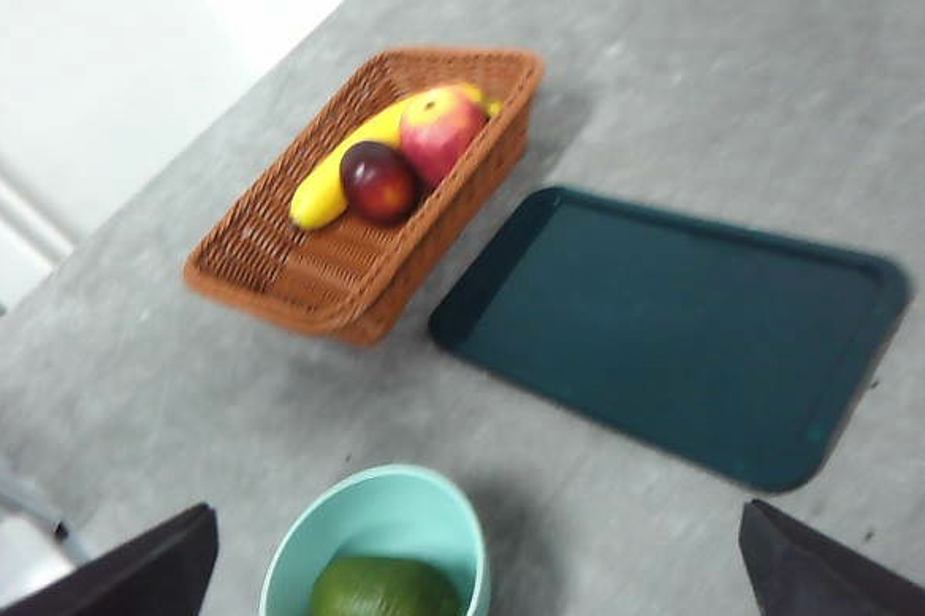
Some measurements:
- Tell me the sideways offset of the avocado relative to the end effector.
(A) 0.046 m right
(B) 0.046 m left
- B
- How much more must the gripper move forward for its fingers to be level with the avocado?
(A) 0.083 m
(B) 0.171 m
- B
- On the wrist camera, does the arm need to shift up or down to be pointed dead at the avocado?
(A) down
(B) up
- A
